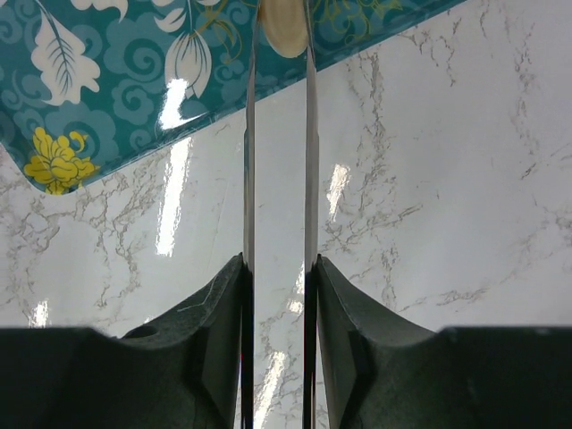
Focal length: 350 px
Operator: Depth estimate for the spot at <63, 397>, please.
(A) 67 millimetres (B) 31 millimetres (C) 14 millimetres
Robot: B
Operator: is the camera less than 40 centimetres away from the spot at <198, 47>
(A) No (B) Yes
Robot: B
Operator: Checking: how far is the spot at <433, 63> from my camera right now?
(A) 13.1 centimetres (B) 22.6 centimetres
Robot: B
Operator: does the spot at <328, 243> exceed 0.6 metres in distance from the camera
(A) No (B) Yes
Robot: A
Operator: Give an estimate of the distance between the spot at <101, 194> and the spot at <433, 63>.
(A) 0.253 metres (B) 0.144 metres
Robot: A
